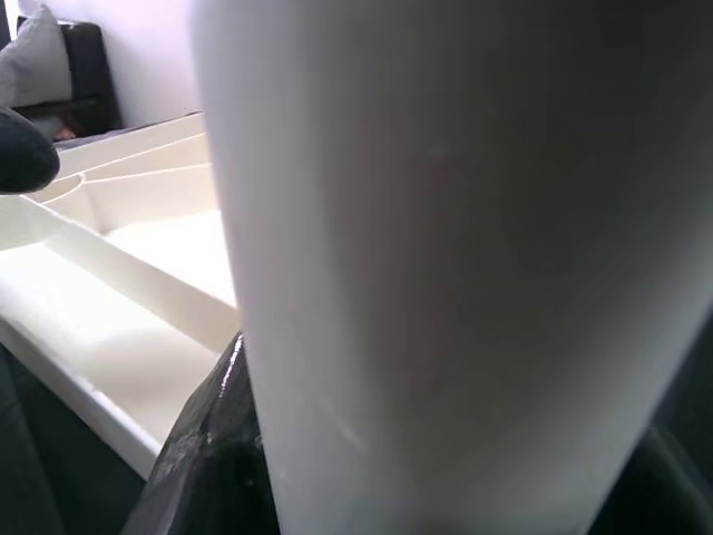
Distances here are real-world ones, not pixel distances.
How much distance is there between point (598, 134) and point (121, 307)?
20.4 centimetres

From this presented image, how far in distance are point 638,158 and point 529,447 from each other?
0.039 meters

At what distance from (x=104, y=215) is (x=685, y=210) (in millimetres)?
283

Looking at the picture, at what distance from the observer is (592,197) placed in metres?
0.048

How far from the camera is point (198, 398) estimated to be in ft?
0.215

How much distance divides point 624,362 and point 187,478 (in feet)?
0.190

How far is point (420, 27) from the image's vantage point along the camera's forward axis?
4.4 cm

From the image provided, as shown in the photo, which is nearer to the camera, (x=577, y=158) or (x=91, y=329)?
(x=577, y=158)

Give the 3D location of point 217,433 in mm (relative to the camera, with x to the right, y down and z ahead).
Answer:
(-18, 23, 61)

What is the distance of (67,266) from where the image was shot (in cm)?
23.2

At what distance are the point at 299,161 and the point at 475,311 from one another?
0.089ft

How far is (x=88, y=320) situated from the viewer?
190mm

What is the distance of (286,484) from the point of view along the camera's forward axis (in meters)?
0.063

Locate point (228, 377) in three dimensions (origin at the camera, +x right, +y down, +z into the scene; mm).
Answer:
(-19, 17, 67)

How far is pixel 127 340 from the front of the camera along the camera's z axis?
0.177m

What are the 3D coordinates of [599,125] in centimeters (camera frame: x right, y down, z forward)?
(2.5, -1.4, 4.5)

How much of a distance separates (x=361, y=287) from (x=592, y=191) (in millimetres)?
27

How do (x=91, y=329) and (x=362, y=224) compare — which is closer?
(x=362, y=224)

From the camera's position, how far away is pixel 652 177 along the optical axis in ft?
0.157

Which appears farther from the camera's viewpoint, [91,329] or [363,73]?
[91,329]

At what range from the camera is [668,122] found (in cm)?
4.6
